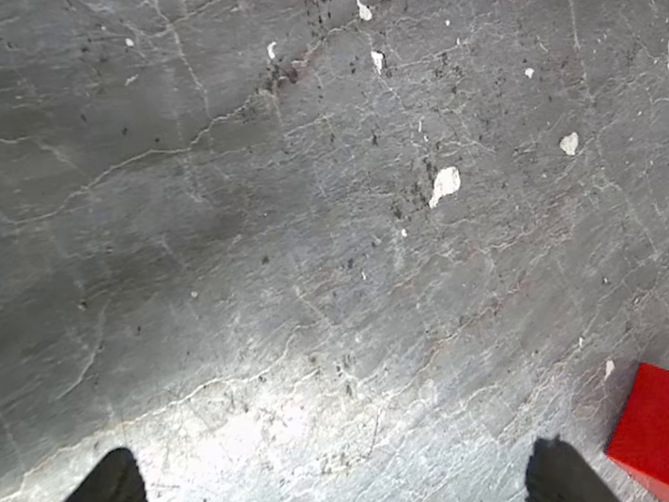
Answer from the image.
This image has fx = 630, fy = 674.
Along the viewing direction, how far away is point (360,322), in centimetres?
About 16.7 cm.
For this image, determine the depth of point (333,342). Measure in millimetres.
About 164 mm.
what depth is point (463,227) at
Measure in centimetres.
About 17.9 cm.
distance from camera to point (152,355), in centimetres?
About 14.2 cm.
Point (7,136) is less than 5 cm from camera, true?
No.
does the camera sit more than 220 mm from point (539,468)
No.
